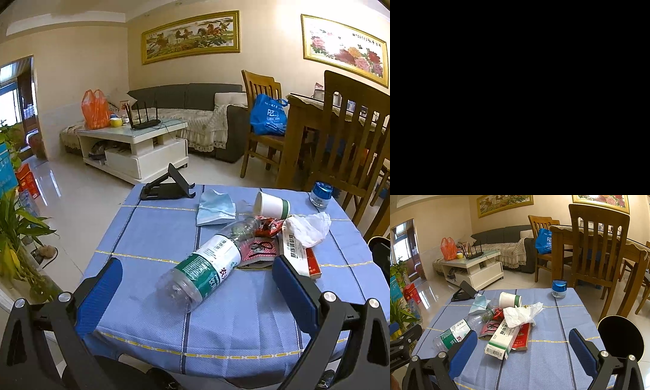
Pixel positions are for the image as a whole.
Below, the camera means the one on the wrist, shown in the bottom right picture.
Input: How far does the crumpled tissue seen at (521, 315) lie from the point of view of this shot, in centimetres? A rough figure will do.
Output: Roughly 30 centimetres
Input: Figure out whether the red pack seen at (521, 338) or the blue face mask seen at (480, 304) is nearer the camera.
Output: The red pack
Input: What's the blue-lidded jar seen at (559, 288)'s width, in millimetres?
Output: Roughly 66 millimetres
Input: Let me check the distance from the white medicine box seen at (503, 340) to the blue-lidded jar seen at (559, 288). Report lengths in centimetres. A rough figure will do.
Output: Roughly 31 centimetres
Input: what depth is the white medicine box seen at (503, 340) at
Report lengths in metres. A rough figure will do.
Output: Roughly 0.26 metres
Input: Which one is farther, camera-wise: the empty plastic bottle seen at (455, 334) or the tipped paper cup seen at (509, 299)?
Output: The tipped paper cup
